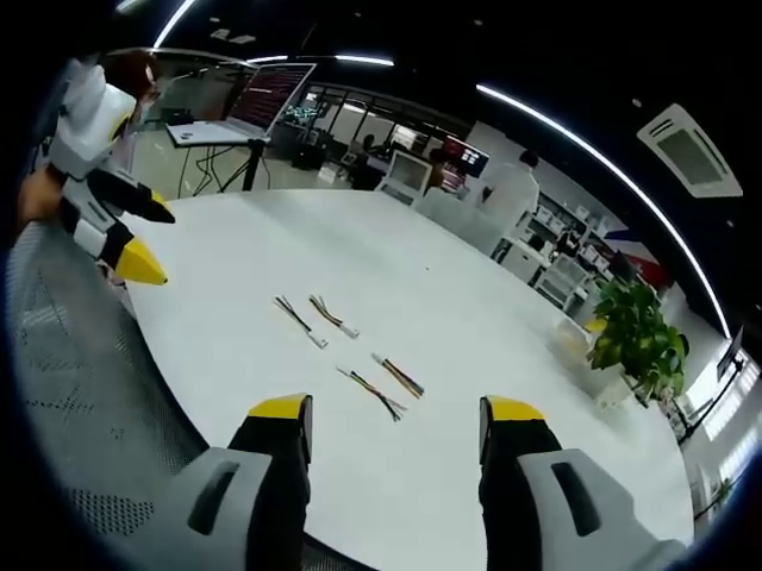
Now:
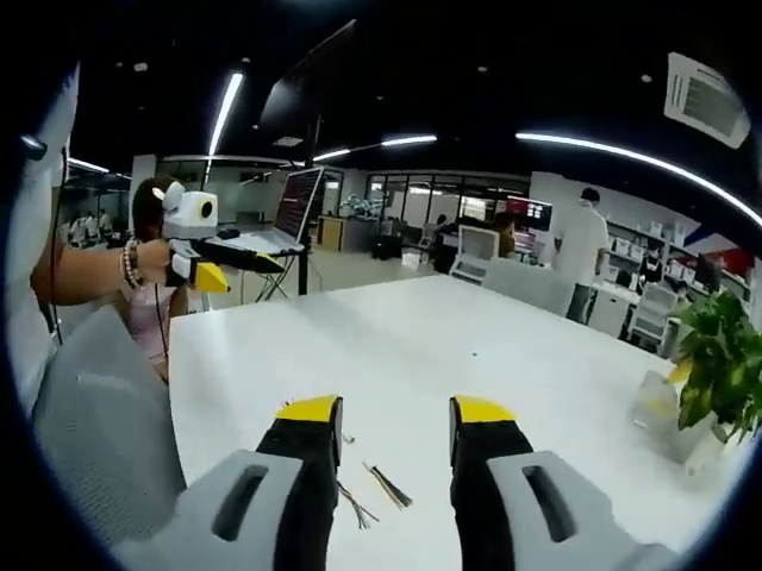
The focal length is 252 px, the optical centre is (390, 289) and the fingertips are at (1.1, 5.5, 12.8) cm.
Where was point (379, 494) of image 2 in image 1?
[396, 384]
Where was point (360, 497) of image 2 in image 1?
[381, 387]
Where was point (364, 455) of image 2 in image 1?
[370, 346]
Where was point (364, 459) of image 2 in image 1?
[373, 351]
